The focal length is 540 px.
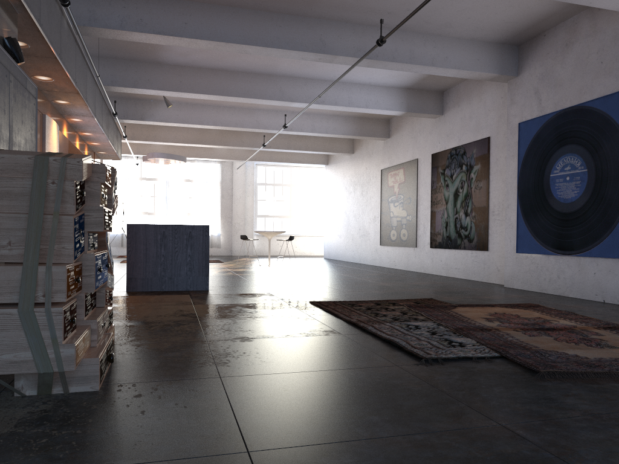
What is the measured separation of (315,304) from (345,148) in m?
11.3

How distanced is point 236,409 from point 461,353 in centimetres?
177

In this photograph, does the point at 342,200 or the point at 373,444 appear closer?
the point at 373,444

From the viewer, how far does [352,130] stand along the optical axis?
1405 centimetres

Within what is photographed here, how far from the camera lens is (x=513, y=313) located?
559 centimetres

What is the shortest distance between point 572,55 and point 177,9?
5.50 m

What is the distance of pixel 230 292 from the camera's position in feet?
25.2

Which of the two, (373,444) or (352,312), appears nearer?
(373,444)

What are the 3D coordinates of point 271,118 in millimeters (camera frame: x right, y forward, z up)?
(-1521, 13414, 3134)

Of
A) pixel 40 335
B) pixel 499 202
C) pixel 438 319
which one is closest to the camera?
pixel 40 335

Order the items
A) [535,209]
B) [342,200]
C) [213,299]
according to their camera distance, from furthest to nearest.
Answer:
[342,200]
[535,209]
[213,299]

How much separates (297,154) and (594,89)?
13.3 metres

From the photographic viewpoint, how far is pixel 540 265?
8.18 m

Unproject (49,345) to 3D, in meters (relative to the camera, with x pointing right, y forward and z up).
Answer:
(-1.32, 2.50, -0.48)

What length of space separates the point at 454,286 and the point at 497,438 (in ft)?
23.1

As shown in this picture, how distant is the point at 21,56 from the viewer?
4.33 metres

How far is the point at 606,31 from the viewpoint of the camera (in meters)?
6.99

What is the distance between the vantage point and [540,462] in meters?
1.95

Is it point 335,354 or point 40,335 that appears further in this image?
point 335,354

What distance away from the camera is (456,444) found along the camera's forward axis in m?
2.11

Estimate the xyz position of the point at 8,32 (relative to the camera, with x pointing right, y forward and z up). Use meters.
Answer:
(-2.64, 4.37, 1.73)

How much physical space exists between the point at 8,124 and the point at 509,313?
4850 millimetres

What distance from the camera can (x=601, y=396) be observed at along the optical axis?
2790 millimetres
